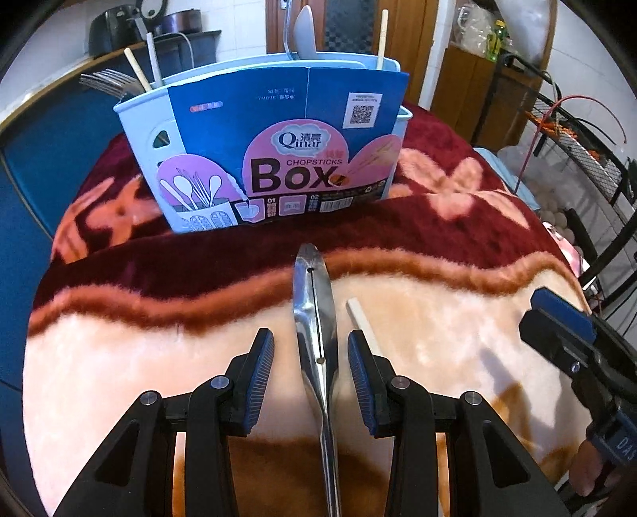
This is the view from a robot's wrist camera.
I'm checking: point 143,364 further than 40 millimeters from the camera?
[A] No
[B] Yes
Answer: B
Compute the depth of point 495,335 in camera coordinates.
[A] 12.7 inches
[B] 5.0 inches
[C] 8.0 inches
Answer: B
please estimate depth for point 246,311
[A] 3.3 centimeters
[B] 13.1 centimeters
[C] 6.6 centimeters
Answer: B
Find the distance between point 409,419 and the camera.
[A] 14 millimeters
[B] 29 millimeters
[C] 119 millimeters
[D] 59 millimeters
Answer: D
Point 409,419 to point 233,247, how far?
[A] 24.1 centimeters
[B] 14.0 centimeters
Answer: B
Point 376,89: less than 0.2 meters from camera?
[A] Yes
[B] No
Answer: A
